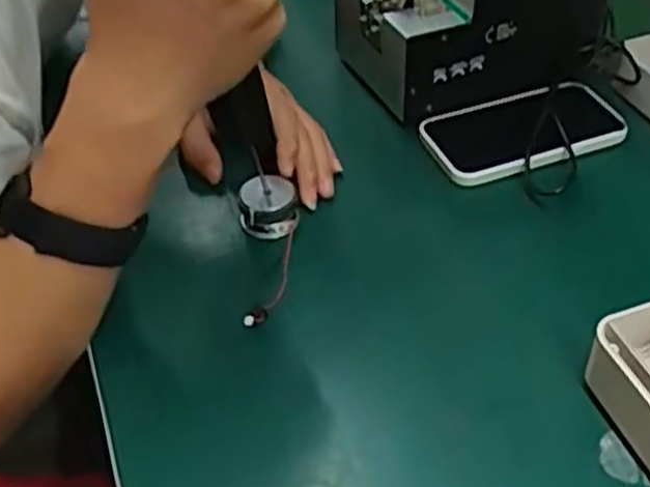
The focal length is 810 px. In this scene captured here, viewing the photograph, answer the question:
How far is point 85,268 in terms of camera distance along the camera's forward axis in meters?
0.420

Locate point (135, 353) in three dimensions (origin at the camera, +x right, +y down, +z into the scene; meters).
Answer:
(-0.106, 0.062, 0.470)

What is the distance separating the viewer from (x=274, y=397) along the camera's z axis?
461 mm

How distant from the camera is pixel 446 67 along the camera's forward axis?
59.4cm

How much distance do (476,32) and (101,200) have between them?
30.8 cm

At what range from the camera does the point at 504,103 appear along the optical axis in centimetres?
62.9

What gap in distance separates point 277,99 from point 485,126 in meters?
0.176

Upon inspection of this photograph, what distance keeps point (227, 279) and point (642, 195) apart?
0.292m

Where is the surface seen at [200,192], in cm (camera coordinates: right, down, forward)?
(-9.1, -3.8, 60.4)

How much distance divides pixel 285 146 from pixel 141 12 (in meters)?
0.195

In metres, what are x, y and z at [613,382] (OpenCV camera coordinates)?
(0.150, 0.073, 0.417)

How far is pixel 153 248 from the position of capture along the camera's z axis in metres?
0.571

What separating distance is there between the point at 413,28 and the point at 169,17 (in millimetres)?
268

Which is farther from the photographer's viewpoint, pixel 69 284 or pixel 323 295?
pixel 323 295

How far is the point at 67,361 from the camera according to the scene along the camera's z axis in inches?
18.11

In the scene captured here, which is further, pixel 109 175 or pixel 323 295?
pixel 323 295

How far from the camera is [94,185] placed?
40.7 centimetres

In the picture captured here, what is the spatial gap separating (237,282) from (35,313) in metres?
0.133

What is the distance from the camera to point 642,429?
0.396 metres

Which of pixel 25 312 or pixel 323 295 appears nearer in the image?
pixel 25 312

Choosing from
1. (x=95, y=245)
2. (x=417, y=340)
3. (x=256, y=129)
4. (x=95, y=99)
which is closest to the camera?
(x=95, y=99)

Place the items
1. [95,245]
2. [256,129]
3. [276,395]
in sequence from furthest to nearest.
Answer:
1. [256,129]
2. [276,395]
3. [95,245]

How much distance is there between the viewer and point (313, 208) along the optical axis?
0.555 meters
